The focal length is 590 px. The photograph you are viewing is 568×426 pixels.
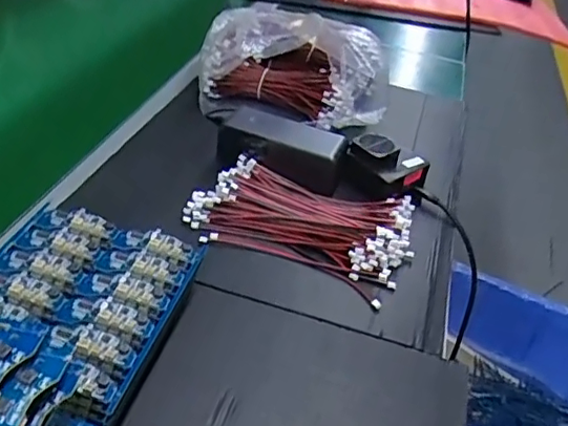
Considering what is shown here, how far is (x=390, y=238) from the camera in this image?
1.749ft

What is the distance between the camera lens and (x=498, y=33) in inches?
43.88

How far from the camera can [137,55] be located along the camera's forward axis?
141.6 cm

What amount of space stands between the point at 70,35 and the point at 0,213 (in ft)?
1.653

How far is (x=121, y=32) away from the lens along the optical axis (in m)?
1.387

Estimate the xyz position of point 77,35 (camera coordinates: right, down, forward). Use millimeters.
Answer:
(-462, -397, 1308)

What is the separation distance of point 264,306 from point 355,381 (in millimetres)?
94

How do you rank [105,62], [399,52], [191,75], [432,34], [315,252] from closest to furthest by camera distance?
[315,252] < [191,75] < [399,52] < [432,34] < [105,62]

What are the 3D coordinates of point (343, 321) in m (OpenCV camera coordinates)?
(0.049, 0.089, 0.477)

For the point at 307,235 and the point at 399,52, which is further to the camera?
the point at 399,52

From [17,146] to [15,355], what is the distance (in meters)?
1.320

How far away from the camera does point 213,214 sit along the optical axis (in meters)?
0.548

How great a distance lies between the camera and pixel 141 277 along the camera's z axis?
425mm

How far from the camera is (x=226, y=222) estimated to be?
1.793 feet

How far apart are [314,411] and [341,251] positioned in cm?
15.5

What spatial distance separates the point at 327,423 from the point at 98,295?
18.5 centimetres

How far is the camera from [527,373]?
1252 millimetres

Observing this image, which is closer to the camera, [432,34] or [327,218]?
[327,218]

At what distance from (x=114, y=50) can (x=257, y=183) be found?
0.962m

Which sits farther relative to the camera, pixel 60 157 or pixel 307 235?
pixel 60 157

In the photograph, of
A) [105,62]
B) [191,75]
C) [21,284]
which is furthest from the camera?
[105,62]

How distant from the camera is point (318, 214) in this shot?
0.555 m

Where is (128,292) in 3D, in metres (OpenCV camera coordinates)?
(-0.109, 0.056, 0.412)
